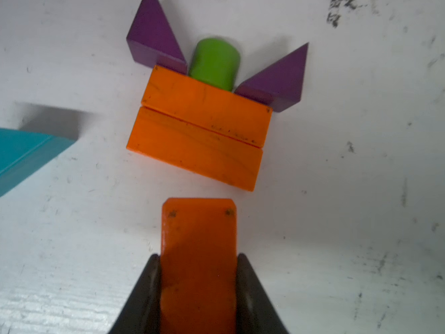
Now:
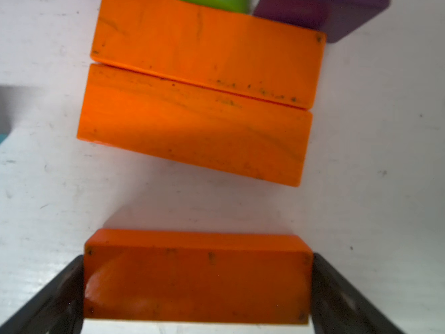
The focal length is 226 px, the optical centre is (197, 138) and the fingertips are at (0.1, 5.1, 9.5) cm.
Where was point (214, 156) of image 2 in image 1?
[206, 168]
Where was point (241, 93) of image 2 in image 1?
[224, 134]
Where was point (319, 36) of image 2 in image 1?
[268, 109]
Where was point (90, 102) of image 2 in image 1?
[137, 128]
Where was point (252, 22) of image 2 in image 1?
[233, 97]
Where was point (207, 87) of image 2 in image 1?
[205, 128]
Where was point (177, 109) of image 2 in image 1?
[187, 138]
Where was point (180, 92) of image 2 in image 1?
[190, 129]
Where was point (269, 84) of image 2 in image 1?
[240, 131]
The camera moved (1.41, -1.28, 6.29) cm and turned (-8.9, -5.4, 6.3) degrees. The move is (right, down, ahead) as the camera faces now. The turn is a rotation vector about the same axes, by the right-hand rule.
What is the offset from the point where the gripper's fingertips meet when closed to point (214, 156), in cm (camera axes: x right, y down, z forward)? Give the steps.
Match in image 1: (206, 168)
Lens distortion: small, but non-square pixels can throw off triangulation
Depth ≈ 8.8 cm
Right of the camera = (x − centre x) × depth / focal length = (214 − 197) × 8.8 / 226 = 0.7 cm
Down from the camera = (y − centre y) × depth / focal length = (156 − 138) × 8.8 / 226 = 0.7 cm
From the fingertips = (right, down, depth) − fingertips = (0.7, 0.7, 8.8) − (0.1, 5.1, 9.5) = (0.6, -4.4, -0.7) cm
Between the fingers? no
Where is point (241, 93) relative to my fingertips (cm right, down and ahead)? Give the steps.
Match in image 1: (224, 134)
Lens distortion: small
Corrected for the turn = (224, 134) rotated by (8.9, 5.4, -6.3) degrees = (244, 94)
Disparity in x = 244 − 241 = 3 px, too small to triangulate
Depth ≈ 8.8 cm
Right of the camera = (x − centre x) × depth / focal length = (241 − 197) × 8.8 / 226 = 1.7 cm
Down from the camera = (y − centre y) × depth / focal length = (93 − 138) × 8.8 / 226 = -1.8 cm
From the fingertips = (right, down, depth) − fingertips = (1.7, -1.8, 8.8) − (0.1, 5.1, 9.5) = (1.6, -6.9, -0.7) cm
Between the fingers? no
